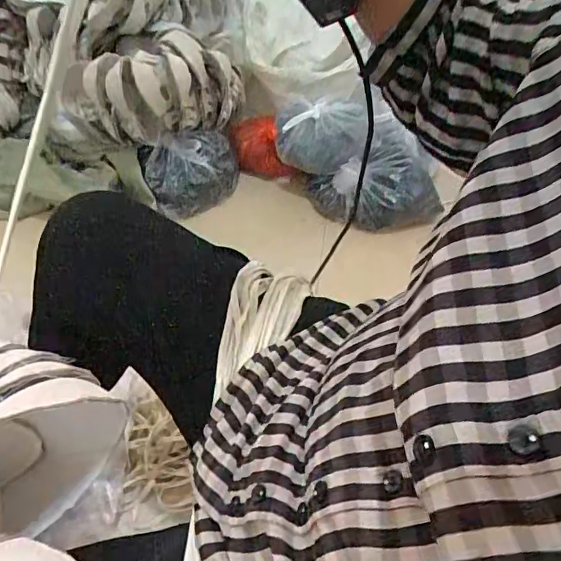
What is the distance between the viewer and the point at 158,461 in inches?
30.73

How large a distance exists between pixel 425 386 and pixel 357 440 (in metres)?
0.074

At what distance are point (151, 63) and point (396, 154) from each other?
559 millimetres

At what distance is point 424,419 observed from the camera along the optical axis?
20.5 centimetres

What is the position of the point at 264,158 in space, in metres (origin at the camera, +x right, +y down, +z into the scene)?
(-0.039, -0.293, 1.167)

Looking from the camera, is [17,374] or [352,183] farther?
[352,183]

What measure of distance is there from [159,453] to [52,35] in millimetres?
963

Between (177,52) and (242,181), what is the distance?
327 mm

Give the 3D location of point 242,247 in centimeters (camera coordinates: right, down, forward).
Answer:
(-9.6, -8.5, 124.4)

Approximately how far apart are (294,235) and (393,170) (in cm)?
29.1

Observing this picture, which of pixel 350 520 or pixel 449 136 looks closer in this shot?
pixel 350 520

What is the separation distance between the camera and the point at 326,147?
3.604 feet

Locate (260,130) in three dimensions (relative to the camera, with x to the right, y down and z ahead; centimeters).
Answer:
(-4.6, -35.1, 114.3)

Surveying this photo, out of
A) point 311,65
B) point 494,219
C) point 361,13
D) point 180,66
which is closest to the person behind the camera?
point 494,219

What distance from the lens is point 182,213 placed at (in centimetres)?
114.6

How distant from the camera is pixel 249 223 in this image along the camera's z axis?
1.231 m

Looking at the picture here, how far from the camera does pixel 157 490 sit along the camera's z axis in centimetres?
76.3

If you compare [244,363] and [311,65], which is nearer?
[244,363]

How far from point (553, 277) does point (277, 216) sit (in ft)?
3.357

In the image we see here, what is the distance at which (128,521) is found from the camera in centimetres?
73.5

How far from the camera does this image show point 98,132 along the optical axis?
42.41 inches

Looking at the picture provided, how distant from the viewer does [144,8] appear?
106.0 cm

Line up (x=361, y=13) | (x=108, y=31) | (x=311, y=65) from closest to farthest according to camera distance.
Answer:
(x=361, y=13)
(x=108, y=31)
(x=311, y=65)
